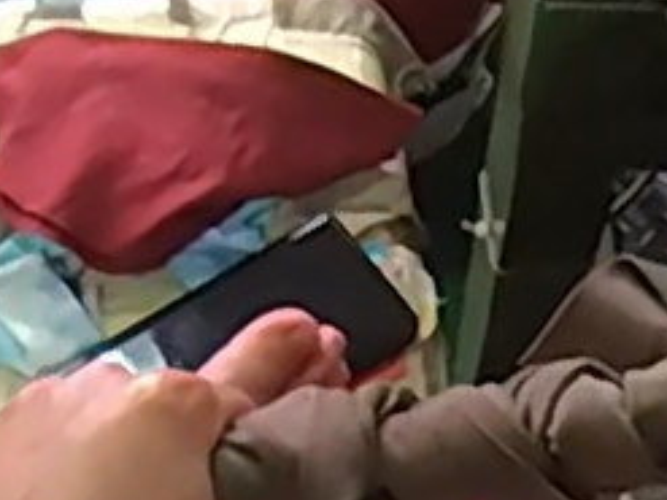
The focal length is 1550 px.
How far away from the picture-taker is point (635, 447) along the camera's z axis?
1.344 feet

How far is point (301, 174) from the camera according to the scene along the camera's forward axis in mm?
713

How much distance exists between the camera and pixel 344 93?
72.1 centimetres

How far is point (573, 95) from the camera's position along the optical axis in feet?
2.62

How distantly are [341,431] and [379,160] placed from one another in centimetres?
34.3

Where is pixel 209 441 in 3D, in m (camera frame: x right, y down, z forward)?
(-0.032, 0.049, 0.403)

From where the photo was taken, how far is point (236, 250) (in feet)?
2.29

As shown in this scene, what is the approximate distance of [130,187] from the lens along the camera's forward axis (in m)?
0.68

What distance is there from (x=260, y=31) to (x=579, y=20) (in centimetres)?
16.0

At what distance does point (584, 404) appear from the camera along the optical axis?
1.335 ft

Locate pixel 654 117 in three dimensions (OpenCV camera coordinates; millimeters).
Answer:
(172, -71, 821)

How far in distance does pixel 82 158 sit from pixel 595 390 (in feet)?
1.12

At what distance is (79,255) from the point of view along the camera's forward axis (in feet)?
2.21

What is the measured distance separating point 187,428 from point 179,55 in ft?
1.20

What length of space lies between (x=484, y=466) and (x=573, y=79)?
419 millimetres

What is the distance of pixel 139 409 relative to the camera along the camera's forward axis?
39.4cm

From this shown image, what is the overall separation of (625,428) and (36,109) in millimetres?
386

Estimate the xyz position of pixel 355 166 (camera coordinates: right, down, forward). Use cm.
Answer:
(1.0, -3.9, 72.8)
